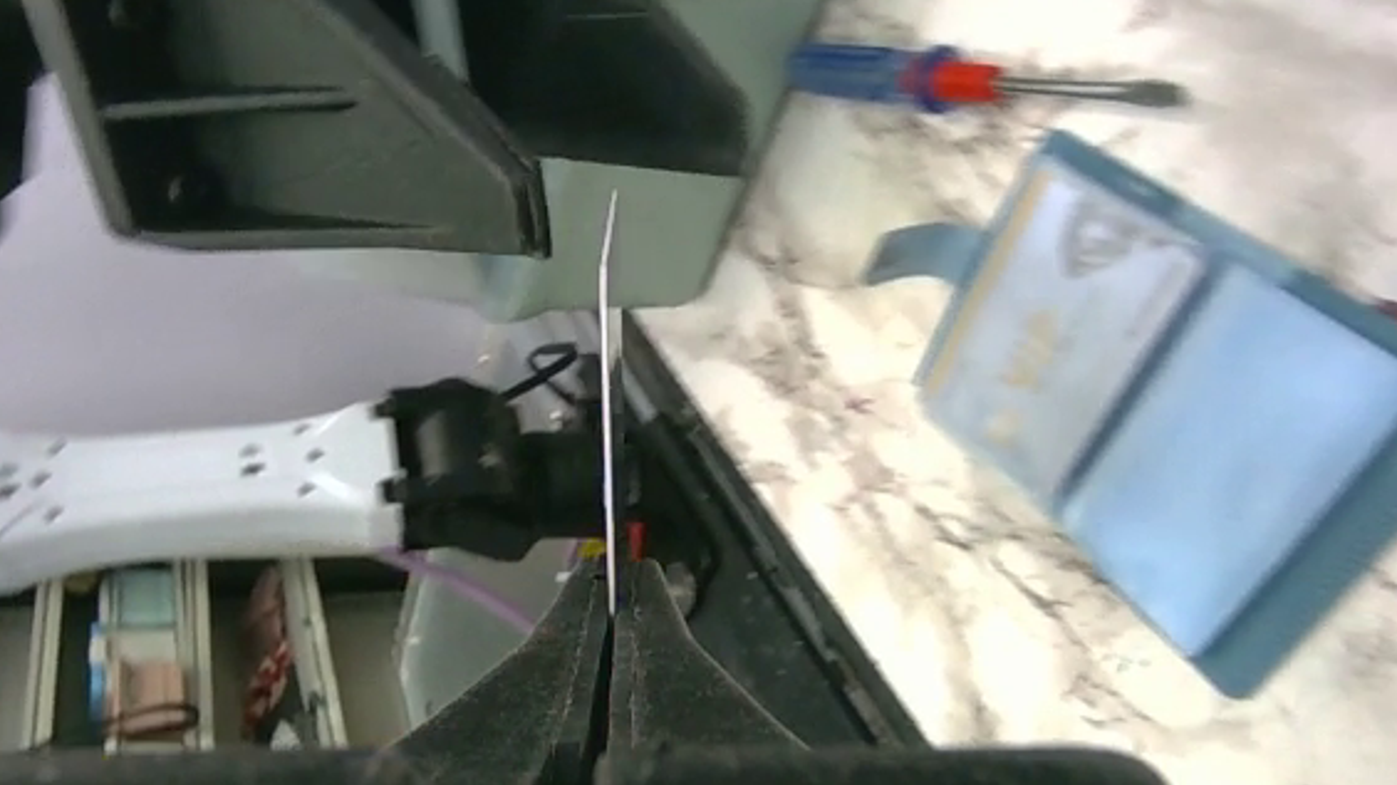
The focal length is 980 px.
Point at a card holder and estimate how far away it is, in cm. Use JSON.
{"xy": [1232, 429], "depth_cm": 25.9}
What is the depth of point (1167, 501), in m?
0.275
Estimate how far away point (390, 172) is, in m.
0.153
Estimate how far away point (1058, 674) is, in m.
0.319
